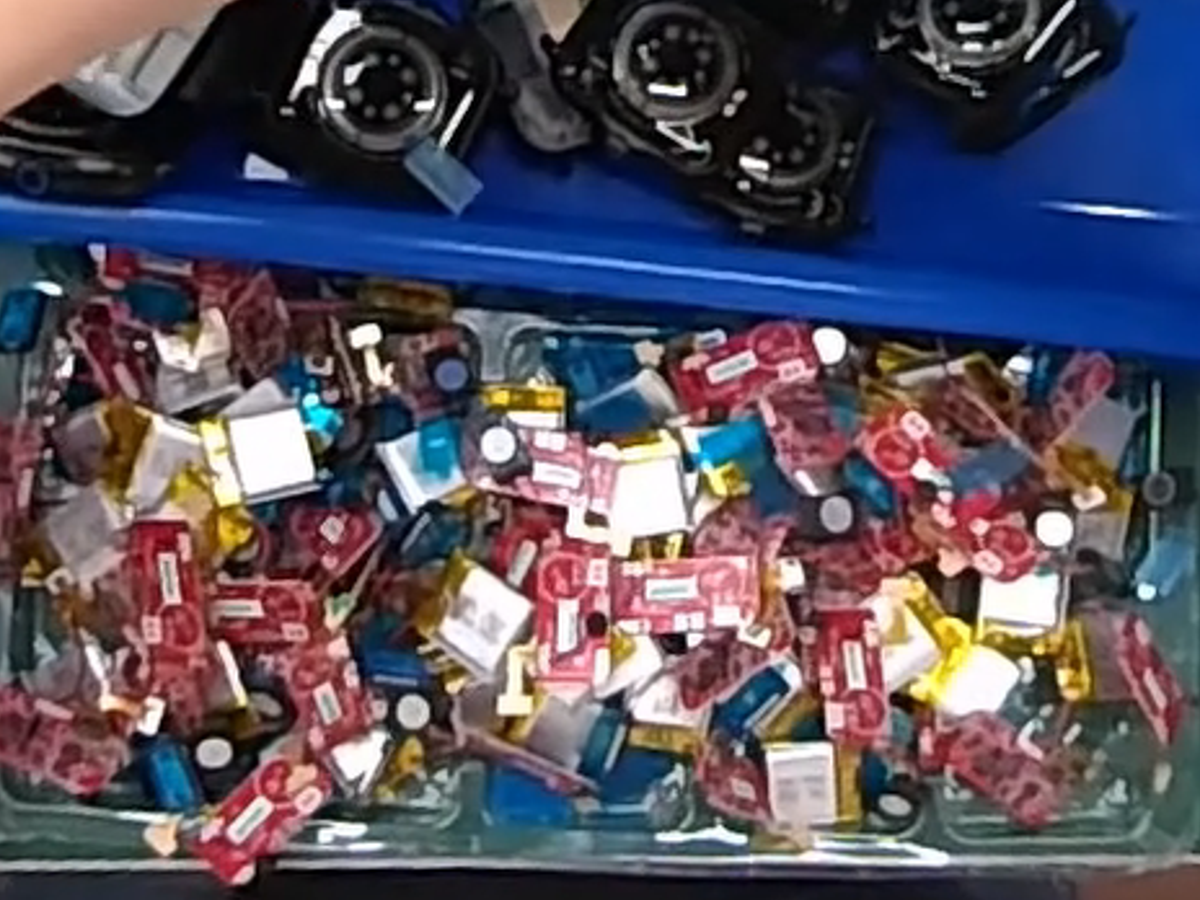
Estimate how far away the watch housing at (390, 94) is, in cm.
32.6
